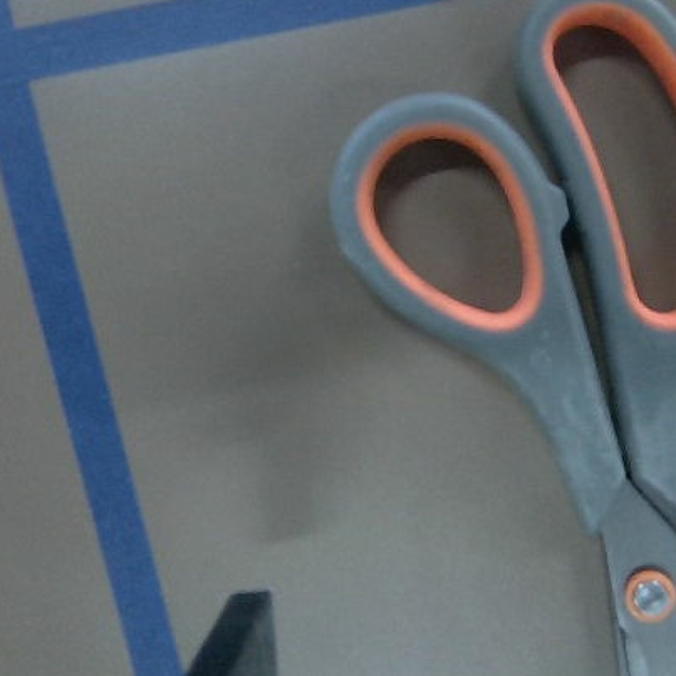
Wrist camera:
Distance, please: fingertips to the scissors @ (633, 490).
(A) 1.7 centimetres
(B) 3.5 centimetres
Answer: B
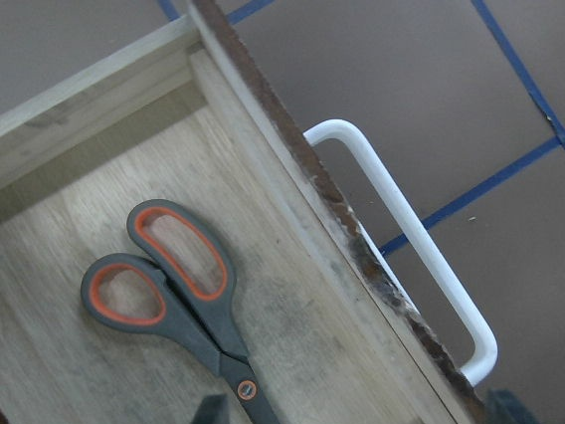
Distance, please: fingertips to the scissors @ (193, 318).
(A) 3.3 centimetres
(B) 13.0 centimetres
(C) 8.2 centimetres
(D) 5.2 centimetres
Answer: B
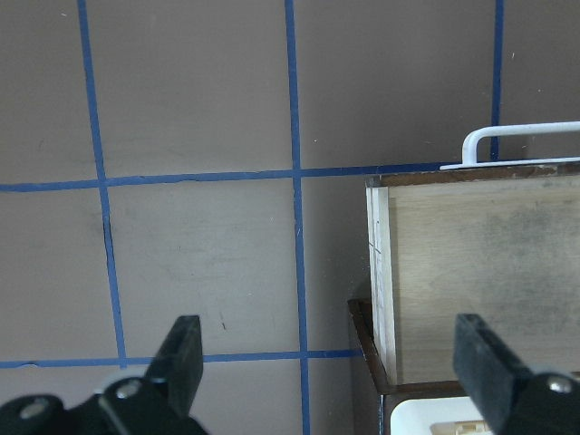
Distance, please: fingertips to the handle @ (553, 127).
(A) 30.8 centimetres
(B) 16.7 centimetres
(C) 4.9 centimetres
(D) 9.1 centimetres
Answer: A
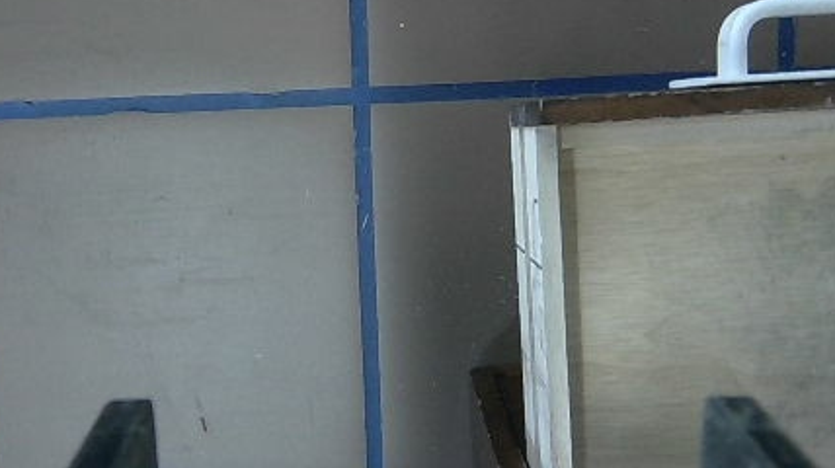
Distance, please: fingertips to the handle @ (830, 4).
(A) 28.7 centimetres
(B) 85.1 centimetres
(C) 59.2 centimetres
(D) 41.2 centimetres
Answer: A
